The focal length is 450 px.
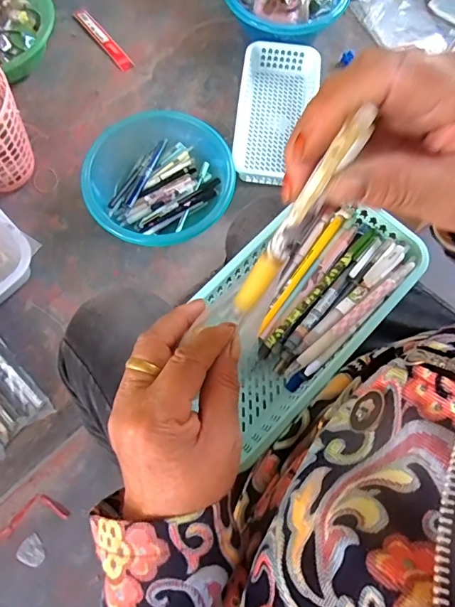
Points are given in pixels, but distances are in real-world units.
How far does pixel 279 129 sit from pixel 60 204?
1.312 feet

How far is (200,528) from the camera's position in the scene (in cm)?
22.9

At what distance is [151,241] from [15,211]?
262 mm

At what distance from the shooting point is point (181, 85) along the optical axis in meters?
0.819

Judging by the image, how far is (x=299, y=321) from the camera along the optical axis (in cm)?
39.1

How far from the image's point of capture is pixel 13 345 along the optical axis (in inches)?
25.95

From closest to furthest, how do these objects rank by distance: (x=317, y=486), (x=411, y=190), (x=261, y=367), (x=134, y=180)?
(x=411, y=190) → (x=317, y=486) → (x=261, y=367) → (x=134, y=180)

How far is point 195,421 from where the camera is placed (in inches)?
9.23

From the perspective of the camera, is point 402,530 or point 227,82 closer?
point 402,530

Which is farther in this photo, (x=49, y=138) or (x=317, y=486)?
(x=49, y=138)

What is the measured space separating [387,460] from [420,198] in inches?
4.70

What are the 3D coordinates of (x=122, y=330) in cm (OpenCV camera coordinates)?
(-9.8, 2.6, 41.8)

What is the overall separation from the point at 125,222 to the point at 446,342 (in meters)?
0.569

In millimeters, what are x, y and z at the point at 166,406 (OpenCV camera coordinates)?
(-30, 51, 220)

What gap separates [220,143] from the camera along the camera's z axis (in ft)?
2.326

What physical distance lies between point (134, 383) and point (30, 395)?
0.457 meters

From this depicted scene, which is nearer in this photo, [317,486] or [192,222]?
[317,486]

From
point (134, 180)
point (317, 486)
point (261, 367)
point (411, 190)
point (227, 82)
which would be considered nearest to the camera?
point (411, 190)

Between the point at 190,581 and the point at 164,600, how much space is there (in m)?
0.016

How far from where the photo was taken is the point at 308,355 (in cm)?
37.1

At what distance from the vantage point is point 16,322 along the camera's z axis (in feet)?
2.208

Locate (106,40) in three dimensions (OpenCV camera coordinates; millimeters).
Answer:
(-231, -500, 849)

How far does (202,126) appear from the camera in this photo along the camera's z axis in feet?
2.311
